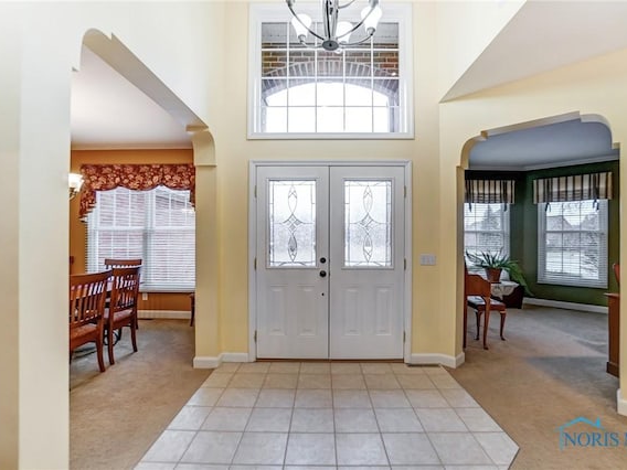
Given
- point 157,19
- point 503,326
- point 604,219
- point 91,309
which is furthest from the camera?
point 604,219

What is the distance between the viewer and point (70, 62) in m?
1.40

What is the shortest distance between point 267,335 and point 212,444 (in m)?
1.33

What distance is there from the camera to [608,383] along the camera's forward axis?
282 cm

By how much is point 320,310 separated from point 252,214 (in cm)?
118

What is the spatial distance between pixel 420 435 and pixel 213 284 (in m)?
2.16

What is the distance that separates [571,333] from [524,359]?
1417 mm

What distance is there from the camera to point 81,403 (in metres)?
2.61

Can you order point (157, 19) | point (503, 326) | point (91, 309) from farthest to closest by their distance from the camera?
point (503, 326)
point (91, 309)
point (157, 19)

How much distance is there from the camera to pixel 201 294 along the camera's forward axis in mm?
3275

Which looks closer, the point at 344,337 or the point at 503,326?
the point at 344,337

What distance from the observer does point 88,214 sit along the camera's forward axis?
16.6 feet

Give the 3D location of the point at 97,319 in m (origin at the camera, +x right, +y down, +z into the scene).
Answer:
(-2.01, 0.79, 3.18)

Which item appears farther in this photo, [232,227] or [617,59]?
[232,227]

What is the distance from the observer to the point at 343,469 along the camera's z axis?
72.6 inches

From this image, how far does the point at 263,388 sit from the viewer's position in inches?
111

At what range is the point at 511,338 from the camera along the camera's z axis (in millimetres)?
4091

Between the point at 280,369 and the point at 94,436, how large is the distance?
1.49 meters

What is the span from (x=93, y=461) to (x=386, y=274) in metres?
2.58

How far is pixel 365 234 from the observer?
335 centimetres

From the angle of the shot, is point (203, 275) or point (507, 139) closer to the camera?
point (203, 275)

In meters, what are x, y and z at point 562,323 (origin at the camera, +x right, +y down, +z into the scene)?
(3.58, 1.28, 4.71)

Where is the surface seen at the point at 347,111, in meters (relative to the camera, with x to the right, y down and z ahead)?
(0.35, -1.27, 3.45)
